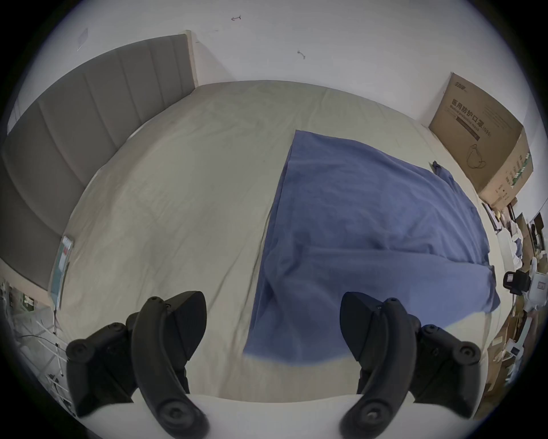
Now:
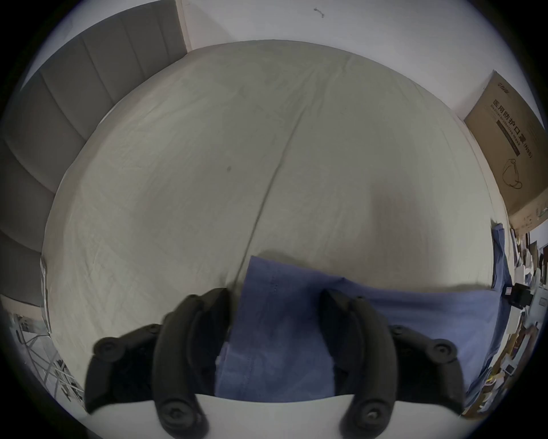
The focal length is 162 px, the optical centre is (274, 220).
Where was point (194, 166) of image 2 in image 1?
[245, 159]
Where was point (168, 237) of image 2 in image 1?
[237, 188]
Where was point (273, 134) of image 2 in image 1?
[284, 146]
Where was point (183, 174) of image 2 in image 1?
[240, 162]
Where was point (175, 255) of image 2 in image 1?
[243, 194]
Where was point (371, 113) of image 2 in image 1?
[337, 132]
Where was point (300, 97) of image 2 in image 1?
[295, 127]
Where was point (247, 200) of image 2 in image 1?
[278, 171]
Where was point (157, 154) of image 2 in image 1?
[216, 153]
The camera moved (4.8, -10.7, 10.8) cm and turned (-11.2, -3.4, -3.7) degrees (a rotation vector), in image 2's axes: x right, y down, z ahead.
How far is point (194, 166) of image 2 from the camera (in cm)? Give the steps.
Match in image 1: (245, 159)
Lens distortion: too large to triangulate
Depth by eye ≈ 13.3 cm
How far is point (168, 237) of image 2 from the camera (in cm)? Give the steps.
Match in image 1: (237, 188)
Lens distortion: too large to triangulate
Depth by eye ≈ 11.0 cm
